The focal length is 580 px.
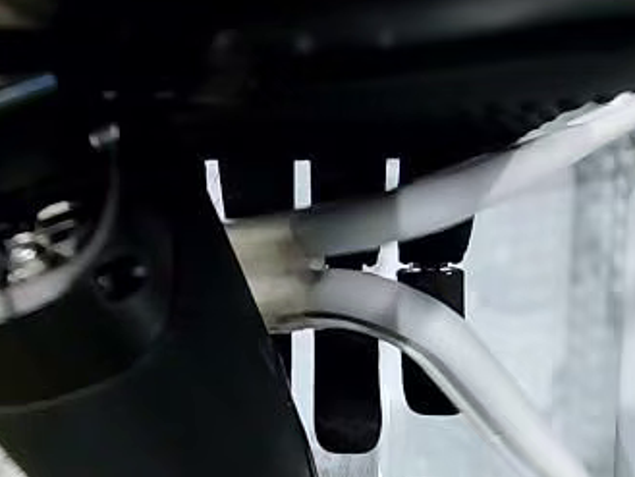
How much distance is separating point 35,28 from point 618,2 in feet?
0.162

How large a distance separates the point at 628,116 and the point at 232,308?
0.258 meters

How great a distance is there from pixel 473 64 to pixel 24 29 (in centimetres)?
3.8

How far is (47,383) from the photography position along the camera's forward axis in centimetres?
5.3

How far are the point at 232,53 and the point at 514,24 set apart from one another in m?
0.024

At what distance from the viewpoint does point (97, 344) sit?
0.053 metres

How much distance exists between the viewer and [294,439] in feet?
0.250

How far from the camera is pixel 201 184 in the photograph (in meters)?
0.064

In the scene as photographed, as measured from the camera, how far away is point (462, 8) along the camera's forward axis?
0.173 ft

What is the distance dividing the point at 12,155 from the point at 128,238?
0.040 feet

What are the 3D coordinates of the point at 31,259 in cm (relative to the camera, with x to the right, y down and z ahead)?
(-2.6, 0.2, 5.3)

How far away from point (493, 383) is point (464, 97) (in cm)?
8.2

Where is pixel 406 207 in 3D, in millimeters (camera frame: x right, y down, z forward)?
(16, -5, 107)

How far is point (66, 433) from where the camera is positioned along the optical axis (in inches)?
2.21

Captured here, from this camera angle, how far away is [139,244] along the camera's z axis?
54 millimetres

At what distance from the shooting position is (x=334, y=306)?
0.109 meters

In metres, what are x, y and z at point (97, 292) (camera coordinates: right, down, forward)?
(-0.020, 0.005, 0.051)

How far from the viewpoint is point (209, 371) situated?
6.1cm
